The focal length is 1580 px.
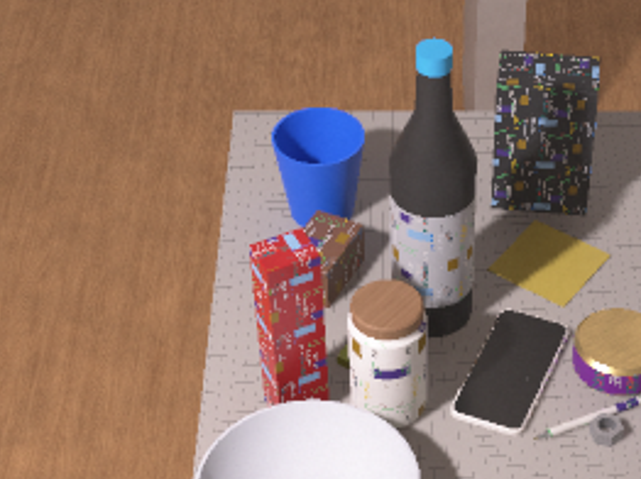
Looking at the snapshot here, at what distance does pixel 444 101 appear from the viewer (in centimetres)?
131.0

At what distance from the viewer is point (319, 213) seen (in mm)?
1529

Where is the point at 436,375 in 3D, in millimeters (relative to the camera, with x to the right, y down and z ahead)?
(105, 123, 1432)

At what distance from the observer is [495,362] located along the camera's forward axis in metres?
1.428

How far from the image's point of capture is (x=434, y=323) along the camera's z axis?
1.454 m

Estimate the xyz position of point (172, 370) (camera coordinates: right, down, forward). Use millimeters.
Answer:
(-242, 215, 2630)

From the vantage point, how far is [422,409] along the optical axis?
4.551ft

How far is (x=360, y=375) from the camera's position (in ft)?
4.420

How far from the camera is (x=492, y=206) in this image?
62.70 inches

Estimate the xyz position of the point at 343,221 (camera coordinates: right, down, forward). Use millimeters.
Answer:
(22, -18, 1520)

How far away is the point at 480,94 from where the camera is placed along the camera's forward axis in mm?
2661

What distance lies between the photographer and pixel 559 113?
1.500 metres
